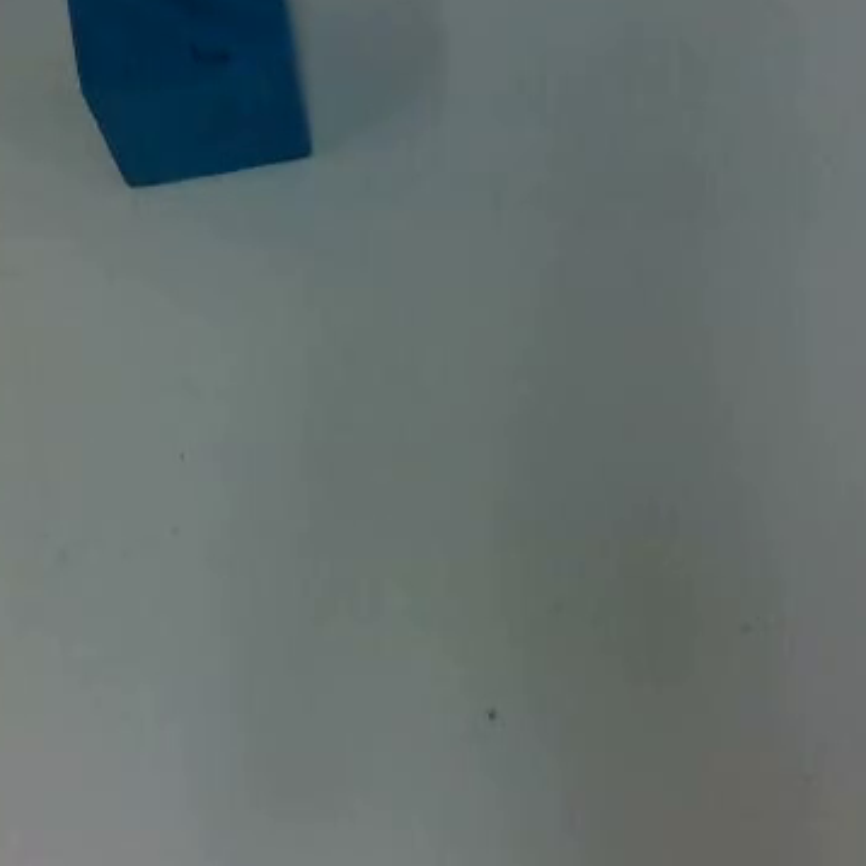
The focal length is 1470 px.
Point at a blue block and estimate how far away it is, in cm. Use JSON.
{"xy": [189, 73], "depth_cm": 34.0}
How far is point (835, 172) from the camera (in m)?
0.374
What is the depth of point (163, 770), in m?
0.355
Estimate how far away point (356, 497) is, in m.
0.365
